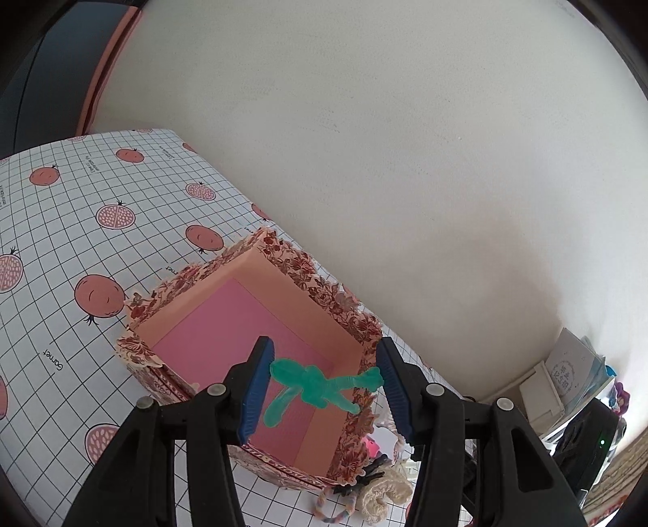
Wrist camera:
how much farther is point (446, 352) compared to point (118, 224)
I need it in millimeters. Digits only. 383
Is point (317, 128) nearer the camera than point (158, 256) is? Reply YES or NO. NO
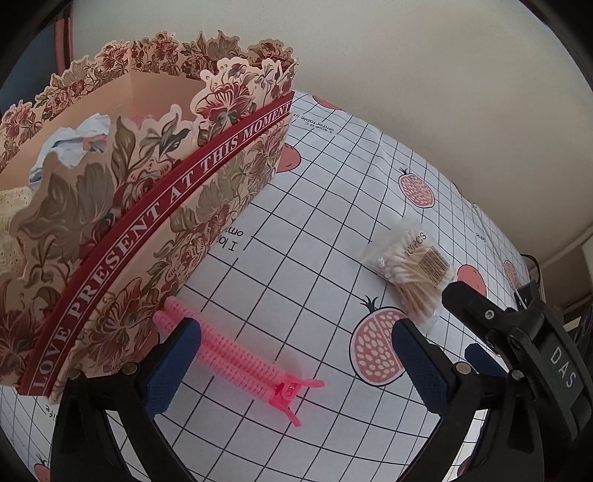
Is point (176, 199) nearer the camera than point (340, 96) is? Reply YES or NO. YES
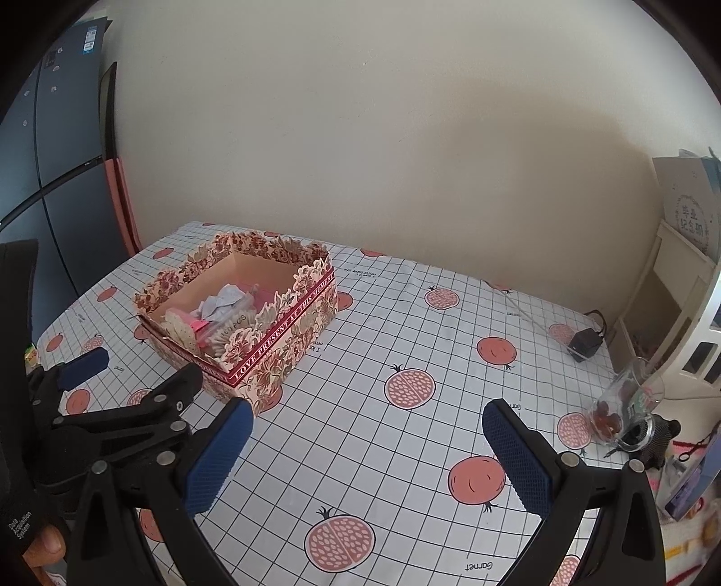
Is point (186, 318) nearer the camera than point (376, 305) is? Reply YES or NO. YES
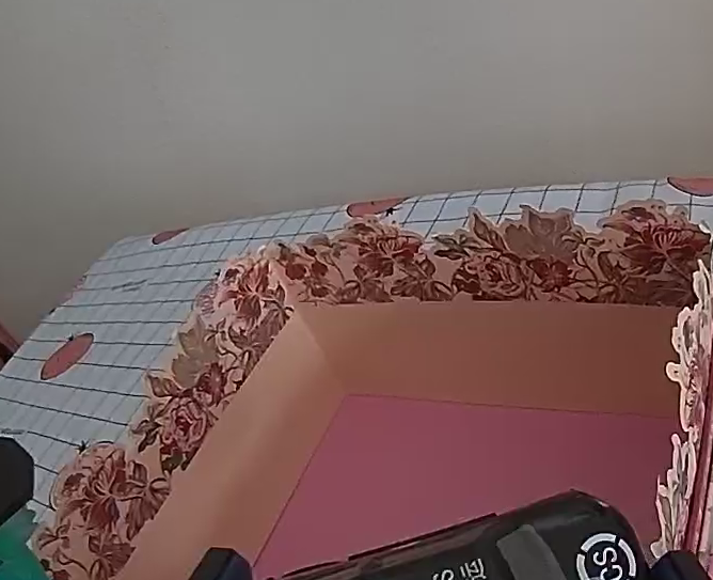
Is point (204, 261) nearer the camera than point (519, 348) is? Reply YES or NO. NO
